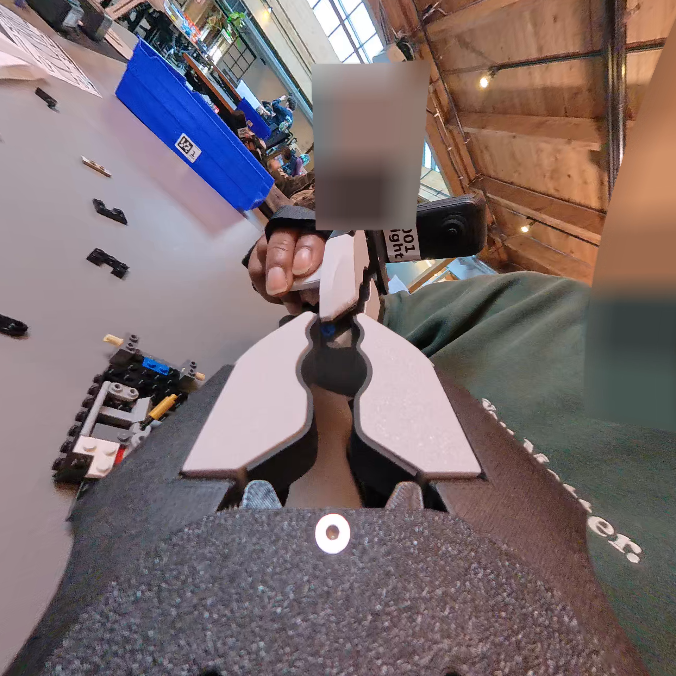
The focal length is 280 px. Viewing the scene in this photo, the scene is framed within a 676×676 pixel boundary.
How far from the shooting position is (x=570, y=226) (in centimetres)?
362.9

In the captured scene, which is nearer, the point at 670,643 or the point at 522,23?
the point at 670,643

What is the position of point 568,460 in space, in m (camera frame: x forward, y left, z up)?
(0.243, -0.197, -0.105)

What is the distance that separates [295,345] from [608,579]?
28.5 centimetres

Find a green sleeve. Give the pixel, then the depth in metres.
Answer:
(512,365), 0.312 metres

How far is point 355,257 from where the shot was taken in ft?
0.511

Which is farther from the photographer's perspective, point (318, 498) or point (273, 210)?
point (273, 210)

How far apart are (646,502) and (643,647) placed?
0.290ft

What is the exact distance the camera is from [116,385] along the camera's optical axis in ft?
0.526

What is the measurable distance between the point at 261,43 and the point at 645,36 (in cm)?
523.9

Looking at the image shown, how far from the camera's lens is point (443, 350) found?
0.368m

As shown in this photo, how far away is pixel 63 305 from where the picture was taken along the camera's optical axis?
0.563 ft

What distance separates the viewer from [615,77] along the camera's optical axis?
2.245 metres

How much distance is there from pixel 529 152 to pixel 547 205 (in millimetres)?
749

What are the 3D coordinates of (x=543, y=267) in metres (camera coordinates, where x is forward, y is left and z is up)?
(4.830, -3.505, 1.208)

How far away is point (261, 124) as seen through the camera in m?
2.336

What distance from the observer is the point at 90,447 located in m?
0.126

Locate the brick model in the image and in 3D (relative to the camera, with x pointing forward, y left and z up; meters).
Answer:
(120, 406), at (0.159, 0.122, -0.038)

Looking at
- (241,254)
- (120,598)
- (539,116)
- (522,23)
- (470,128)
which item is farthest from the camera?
(470,128)
